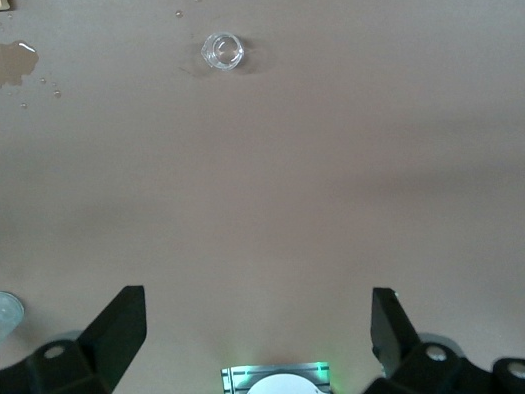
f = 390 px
width of the cup near (222, 51) in scene - 2.4 inches
depth to the cup near (222, 51) - 21.5 inches
